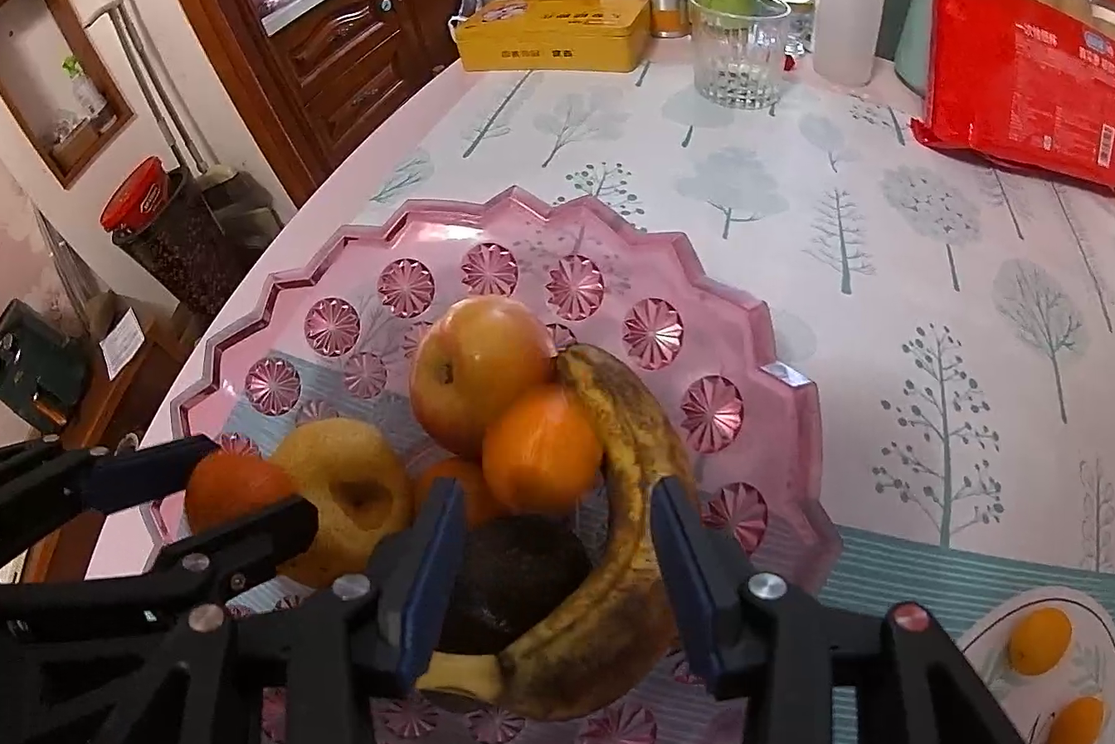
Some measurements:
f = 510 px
1. i wonder if the small orange fruit at <543, 450> is wider than 3 in
Write 1 for yes and 0 for no.
0
